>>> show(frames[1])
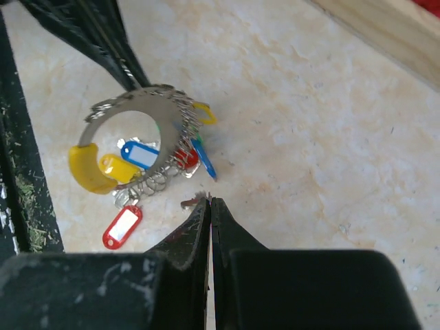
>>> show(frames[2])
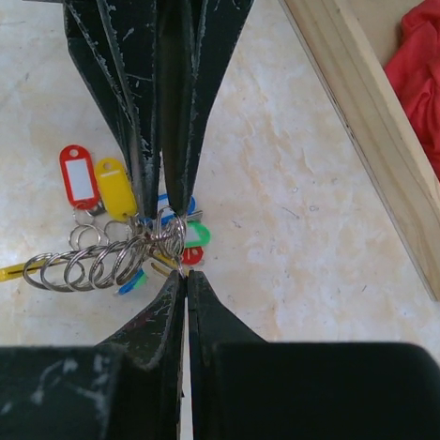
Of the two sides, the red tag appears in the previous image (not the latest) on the left.
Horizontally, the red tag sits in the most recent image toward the left.
